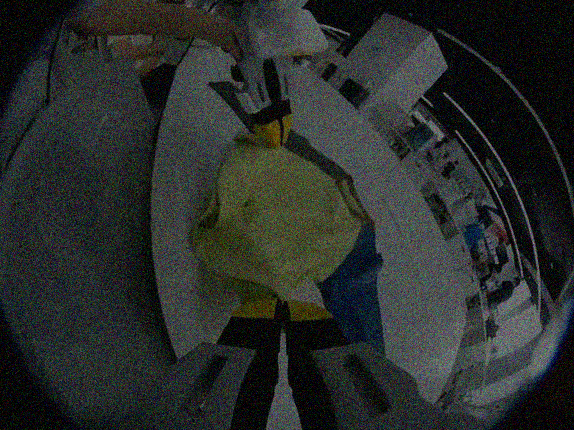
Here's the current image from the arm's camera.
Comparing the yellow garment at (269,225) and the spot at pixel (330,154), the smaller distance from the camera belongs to the yellow garment at (269,225).
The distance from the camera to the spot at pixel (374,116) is 253.1 cm.
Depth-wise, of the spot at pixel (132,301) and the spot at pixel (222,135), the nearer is the spot at pixel (132,301).
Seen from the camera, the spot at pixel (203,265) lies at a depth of 20.0 cm.
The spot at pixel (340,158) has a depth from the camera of 51.6 cm.
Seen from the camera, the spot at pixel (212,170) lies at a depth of 27.7 cm.
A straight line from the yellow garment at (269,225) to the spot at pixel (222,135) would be 20.8 cm long.
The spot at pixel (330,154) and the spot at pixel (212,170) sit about 34.1 cm from each other.
